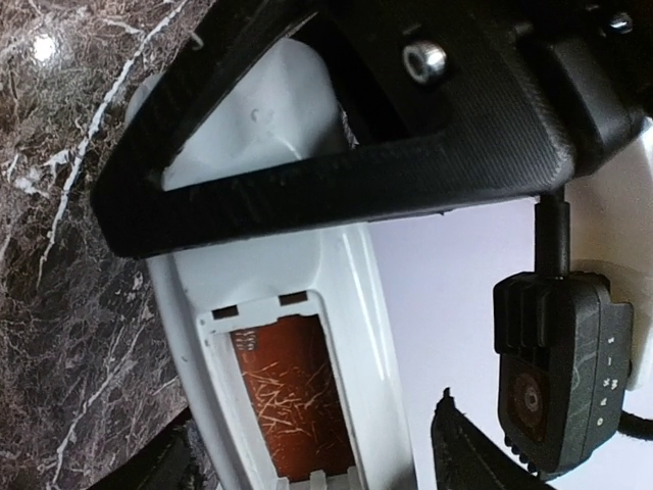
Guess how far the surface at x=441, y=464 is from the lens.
8.0 cm.
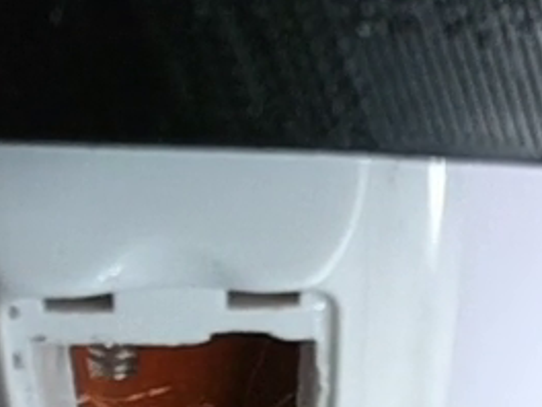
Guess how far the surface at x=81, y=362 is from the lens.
6.4 cm.
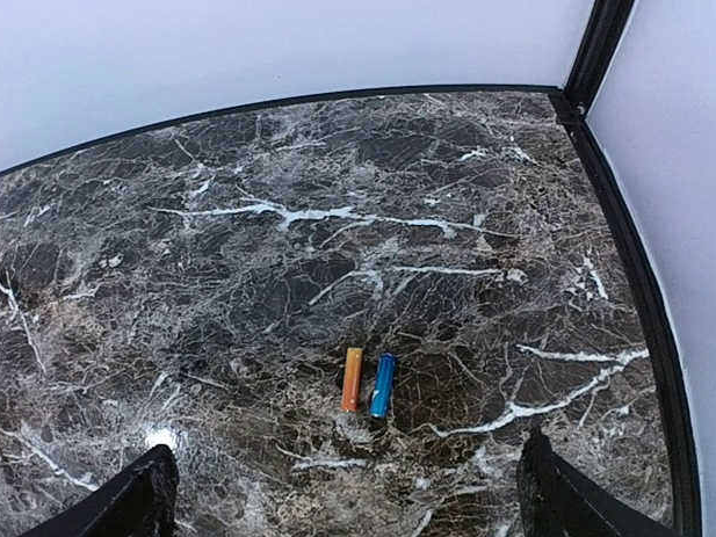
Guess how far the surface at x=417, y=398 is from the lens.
25.6 cm.
